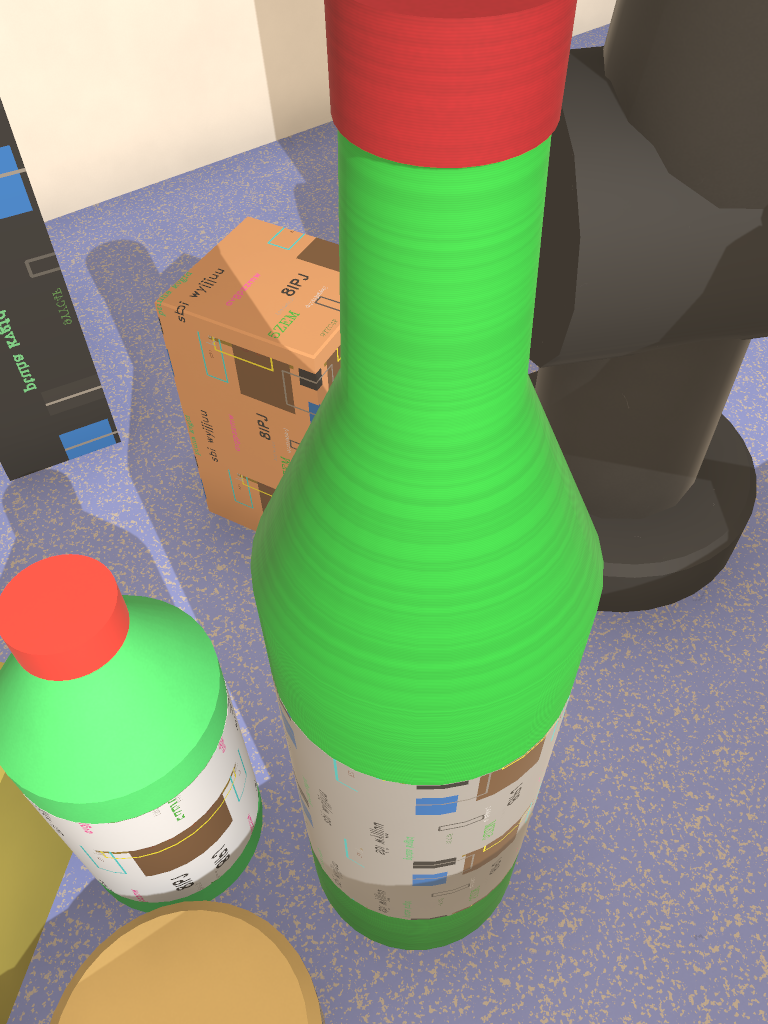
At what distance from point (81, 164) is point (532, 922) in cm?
53.2

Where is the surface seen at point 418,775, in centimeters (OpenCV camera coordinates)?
(0.7, 5.7, 19.3)

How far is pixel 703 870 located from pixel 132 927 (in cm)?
20.4

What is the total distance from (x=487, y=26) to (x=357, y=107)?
0.061 feet

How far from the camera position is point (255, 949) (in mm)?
282

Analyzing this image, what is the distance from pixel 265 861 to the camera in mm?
334

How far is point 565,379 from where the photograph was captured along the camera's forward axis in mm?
350

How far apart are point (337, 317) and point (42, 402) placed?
0.582ft

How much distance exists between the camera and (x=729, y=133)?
0.242 metres

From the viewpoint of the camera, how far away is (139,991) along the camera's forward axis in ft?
0.903

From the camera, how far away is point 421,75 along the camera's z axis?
0.099 metres

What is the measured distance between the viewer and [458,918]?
291 millimetres

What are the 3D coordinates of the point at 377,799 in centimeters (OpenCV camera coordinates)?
(-0.2, 6.7, 20.8)

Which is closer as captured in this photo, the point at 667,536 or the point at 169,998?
the point at 169,998

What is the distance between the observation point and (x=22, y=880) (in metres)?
0.299

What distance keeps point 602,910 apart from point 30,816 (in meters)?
0.203

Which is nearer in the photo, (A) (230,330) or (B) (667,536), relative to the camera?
(A) (230,330)

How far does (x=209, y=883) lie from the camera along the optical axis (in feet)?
1.027

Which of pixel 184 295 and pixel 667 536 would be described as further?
pixel 667 536

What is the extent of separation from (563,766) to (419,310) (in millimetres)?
274

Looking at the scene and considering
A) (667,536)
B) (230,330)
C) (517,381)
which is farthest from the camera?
(667,536)

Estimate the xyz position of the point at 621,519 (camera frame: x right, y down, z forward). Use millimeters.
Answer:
(104, 3, 390)

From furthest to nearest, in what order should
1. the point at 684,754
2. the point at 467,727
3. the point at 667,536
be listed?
the point at 667,536 > the point at 684,754 > the point at 467,727
